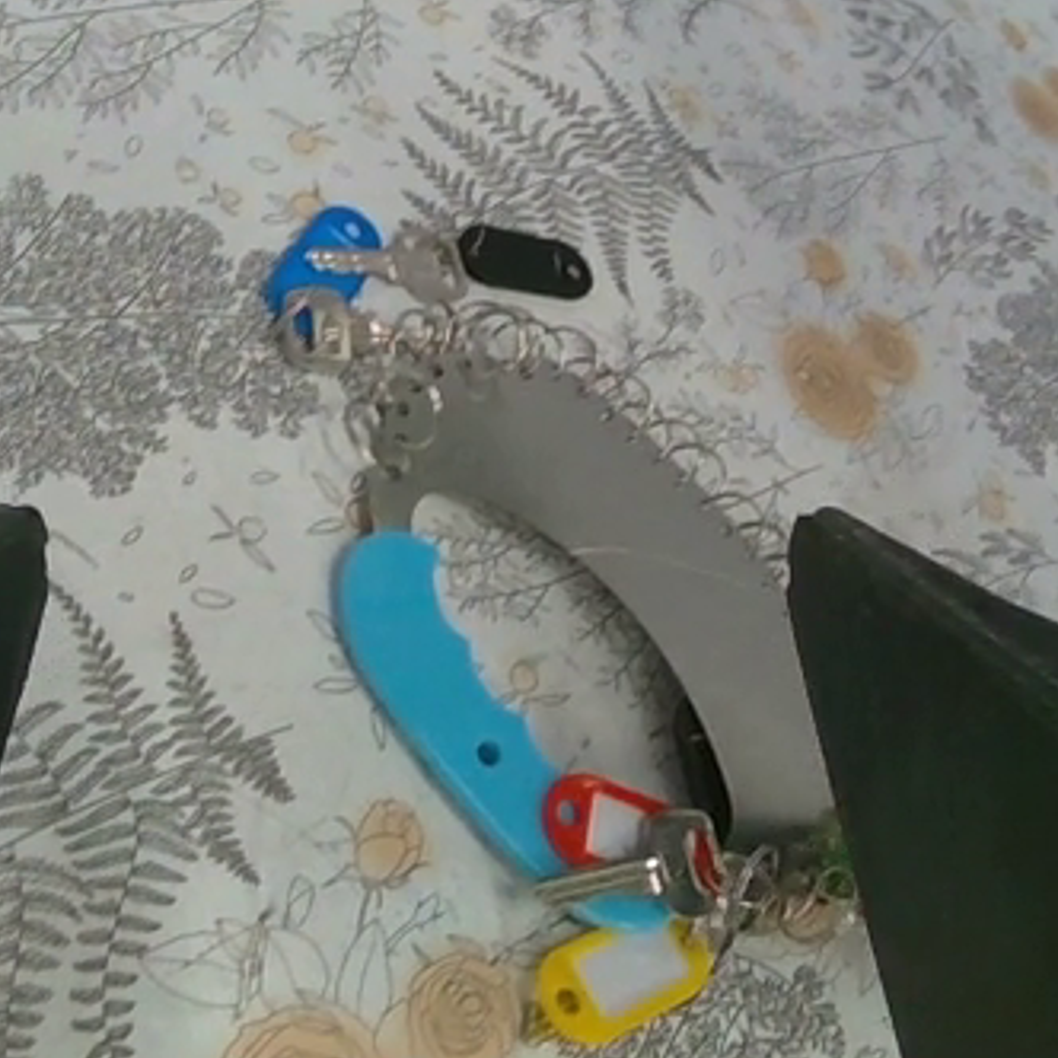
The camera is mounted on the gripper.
[request] Starting a slow downward pan at the top of the picture, which would a viewer see before the other: the black key seen at [501, 256] or the yellow key seen at [607, 986]?
[reply] The black key
[request] After turning the picture upside down, would the yellow key seen at [607, 986] end up nearer the top edge than the black key seen at [501, 256]?
[reply] Yes
